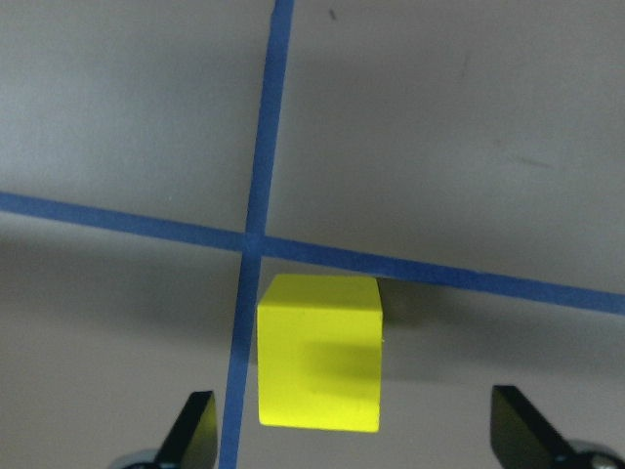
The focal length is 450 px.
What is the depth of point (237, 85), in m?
0.214
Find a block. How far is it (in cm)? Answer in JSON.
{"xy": [319, 321], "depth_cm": 16.8}
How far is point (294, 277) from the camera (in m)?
0.213
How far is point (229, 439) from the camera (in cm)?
24.1
